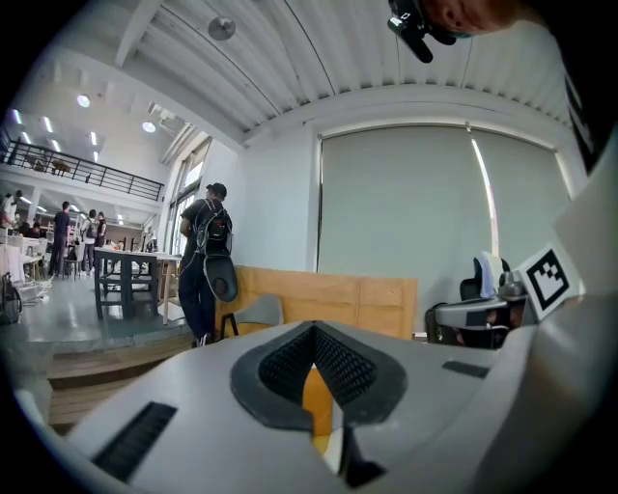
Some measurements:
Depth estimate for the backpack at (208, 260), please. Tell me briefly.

44.5 inches from the camera.

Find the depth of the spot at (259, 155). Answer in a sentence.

It's 64.3 inches away.

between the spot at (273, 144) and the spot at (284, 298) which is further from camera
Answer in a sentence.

I think the spot at (273, 144).

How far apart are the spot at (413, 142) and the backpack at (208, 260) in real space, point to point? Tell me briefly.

Close to 88.3 inches.

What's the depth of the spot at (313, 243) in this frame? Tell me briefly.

Close to 52.9 inches.

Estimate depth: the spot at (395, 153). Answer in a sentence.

It's 45.1 inches away.

